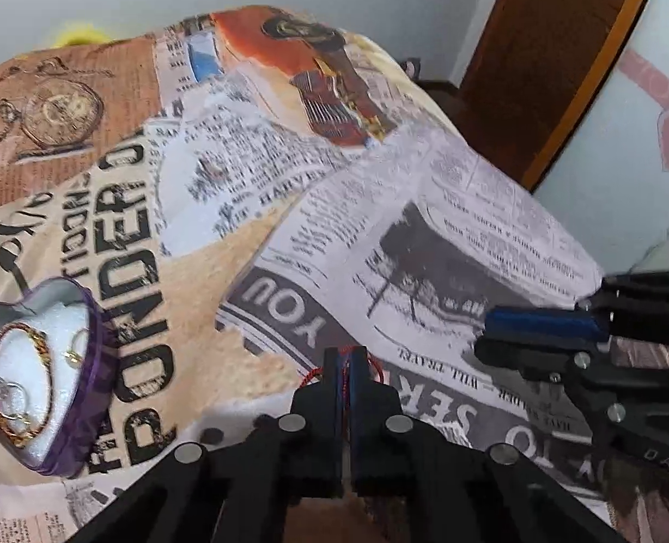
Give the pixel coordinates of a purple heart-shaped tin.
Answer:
(42,385)

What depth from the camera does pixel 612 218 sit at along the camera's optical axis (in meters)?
0.831

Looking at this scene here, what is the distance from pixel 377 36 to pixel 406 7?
0.235 m

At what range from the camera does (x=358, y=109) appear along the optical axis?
0.388 metres

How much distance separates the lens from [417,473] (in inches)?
2.41

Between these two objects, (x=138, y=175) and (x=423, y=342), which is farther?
(x=138, y=175)

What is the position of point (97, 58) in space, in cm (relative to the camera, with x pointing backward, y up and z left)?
(-37.9, 36.8, 41.6)

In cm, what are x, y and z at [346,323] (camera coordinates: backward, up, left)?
(-15.5, -2.4, -0.5)

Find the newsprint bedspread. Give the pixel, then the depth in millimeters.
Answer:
[401, 227], 206 millimeters

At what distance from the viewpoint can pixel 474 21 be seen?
1.499 meters

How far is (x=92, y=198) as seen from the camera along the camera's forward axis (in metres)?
0.194

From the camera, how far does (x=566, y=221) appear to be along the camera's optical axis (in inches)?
39.91

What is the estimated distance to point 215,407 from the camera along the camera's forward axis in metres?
0.117

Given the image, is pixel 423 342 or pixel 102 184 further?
pixel 102 184

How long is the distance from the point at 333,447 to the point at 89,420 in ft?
0.434

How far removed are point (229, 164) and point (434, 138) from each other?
0.206m

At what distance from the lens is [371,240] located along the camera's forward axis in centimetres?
18.9

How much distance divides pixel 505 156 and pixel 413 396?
186.0 cm

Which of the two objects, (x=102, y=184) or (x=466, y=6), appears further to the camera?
(x=466, y=6)
